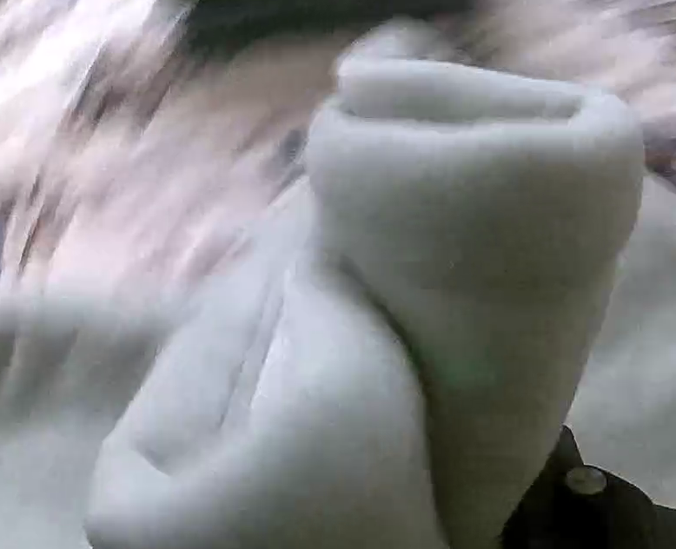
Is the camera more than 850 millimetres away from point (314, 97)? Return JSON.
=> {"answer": false}
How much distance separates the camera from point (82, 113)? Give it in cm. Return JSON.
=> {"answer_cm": 43}
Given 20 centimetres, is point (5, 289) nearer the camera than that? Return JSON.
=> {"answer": false}
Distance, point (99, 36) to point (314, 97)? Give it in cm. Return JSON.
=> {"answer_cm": 32}
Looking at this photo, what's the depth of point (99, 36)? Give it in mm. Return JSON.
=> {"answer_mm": 508}
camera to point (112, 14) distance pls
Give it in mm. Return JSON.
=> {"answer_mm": 533}
